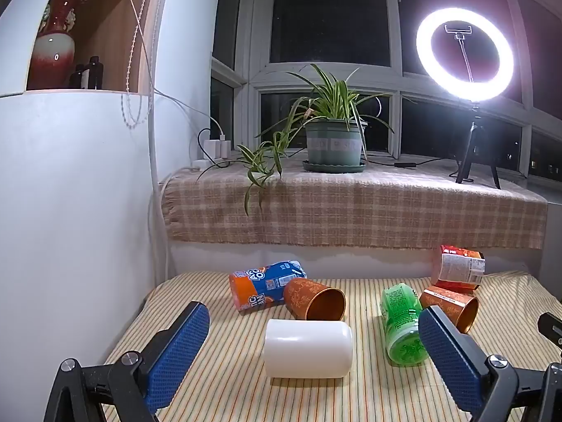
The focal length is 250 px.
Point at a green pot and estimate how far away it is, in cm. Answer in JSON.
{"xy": [335, 138], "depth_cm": 50.8}
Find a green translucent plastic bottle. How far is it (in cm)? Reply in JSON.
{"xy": [402, 324], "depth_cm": 28.0}
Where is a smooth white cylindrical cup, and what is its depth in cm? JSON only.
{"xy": [309, 349], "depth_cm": 24.9}
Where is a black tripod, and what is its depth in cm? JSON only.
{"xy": [470, 147], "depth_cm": 47.6}
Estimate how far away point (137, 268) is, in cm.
41.8
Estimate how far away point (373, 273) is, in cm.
51.0
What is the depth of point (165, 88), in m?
0.430
